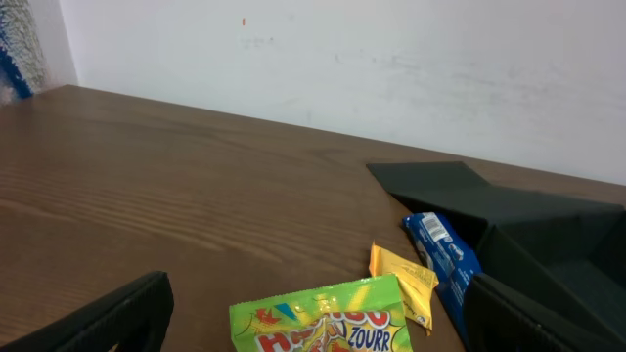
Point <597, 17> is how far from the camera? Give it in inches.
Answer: 19.3 inches
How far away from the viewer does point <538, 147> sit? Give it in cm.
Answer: 59.4 centimeters
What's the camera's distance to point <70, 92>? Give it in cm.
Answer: 60.8 centimeters
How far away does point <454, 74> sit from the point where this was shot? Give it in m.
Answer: 0.551 meters
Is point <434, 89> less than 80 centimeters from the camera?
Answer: yes
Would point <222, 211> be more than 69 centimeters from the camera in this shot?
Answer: no
